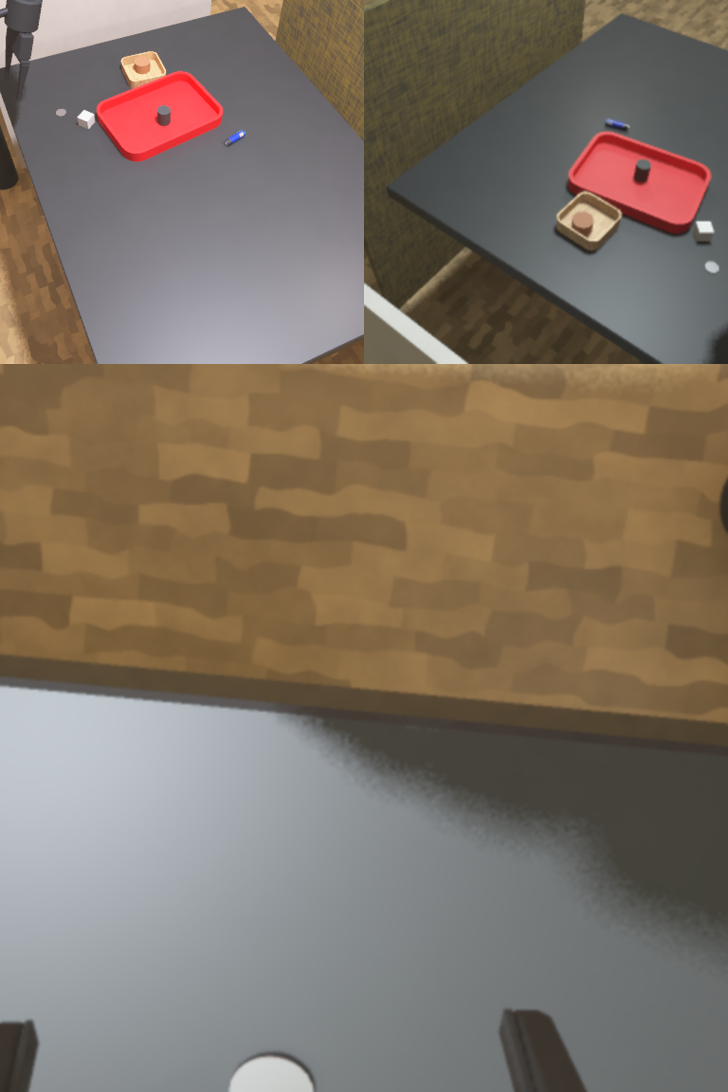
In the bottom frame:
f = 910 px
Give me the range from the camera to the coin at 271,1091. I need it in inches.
9.7 in
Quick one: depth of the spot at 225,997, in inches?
9.5 in
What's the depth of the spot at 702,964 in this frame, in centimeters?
24.5 cm
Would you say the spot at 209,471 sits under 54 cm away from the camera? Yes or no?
No
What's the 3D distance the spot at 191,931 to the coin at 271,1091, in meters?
0.050 m
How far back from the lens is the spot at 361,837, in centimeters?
23.1 cm
